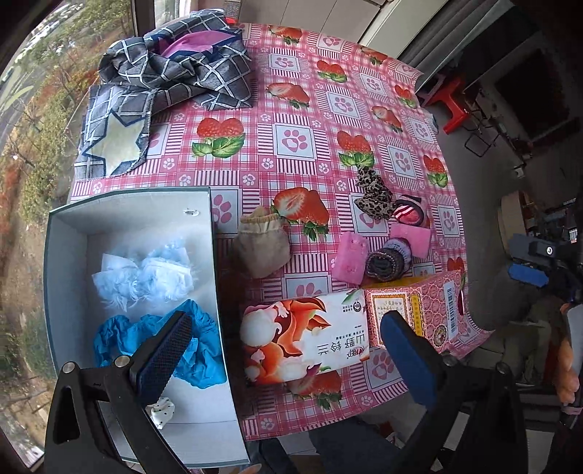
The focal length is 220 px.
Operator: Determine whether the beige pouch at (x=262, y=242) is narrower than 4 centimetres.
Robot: no
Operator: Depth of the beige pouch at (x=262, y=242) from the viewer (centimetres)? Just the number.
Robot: 26.1
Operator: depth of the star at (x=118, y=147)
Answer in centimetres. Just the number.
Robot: 24.8
